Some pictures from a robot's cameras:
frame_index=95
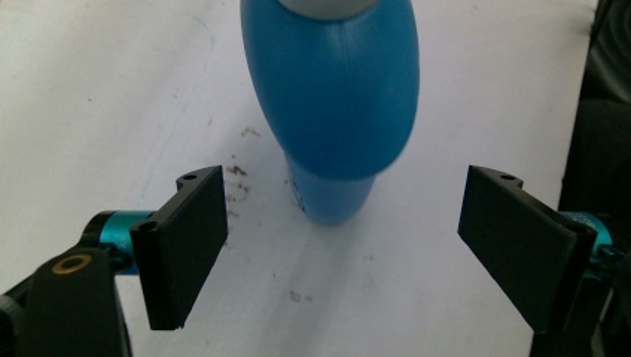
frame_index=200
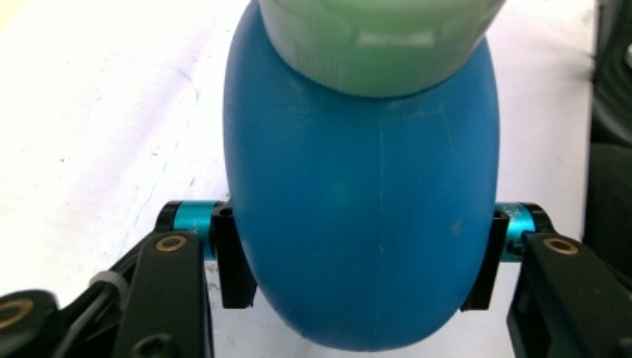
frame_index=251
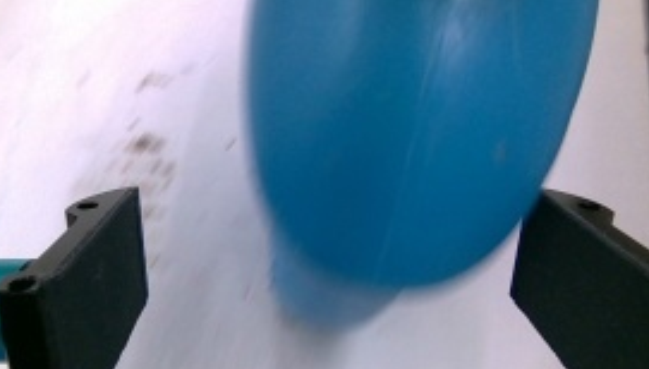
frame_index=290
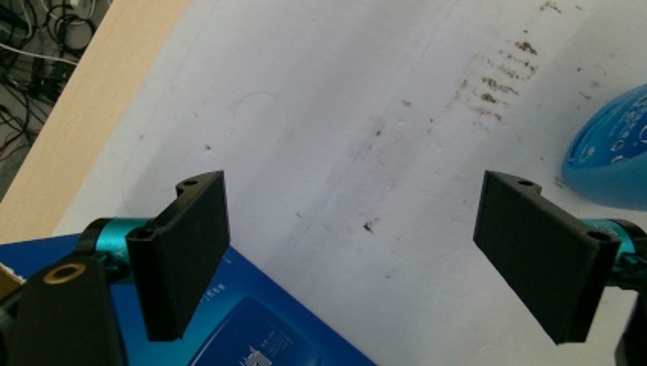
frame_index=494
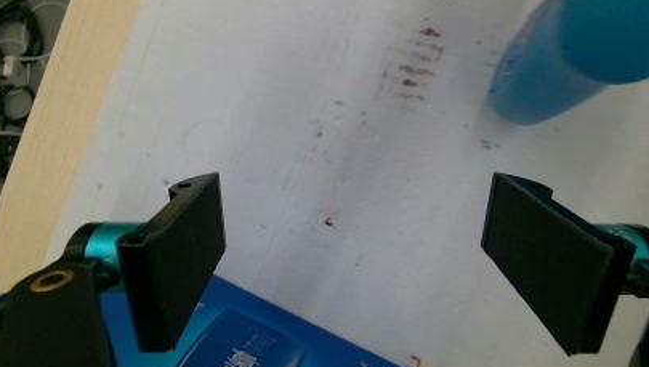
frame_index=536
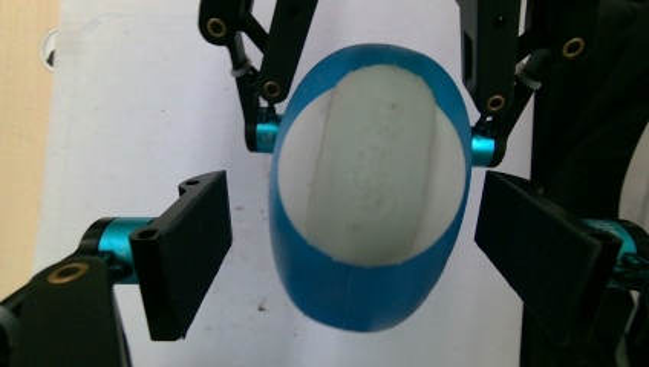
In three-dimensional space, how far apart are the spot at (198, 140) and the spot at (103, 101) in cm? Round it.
11
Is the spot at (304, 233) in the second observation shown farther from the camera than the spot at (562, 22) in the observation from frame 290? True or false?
false
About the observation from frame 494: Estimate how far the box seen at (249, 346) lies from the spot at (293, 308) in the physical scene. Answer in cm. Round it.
8
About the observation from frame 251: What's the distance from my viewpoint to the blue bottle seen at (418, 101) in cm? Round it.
11
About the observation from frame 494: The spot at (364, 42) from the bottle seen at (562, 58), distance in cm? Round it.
18
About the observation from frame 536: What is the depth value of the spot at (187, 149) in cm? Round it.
34
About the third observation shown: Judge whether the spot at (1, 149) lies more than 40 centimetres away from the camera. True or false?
false
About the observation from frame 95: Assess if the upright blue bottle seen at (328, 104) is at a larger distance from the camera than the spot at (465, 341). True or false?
false
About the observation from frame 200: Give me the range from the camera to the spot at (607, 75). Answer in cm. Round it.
27
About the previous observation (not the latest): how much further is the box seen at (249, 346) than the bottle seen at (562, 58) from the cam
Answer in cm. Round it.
7
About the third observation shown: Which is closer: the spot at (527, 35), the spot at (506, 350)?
spot at (527, 35)
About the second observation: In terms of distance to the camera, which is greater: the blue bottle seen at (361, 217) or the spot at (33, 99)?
spot at (33, 99)
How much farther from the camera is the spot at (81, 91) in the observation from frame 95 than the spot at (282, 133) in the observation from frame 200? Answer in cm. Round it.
21
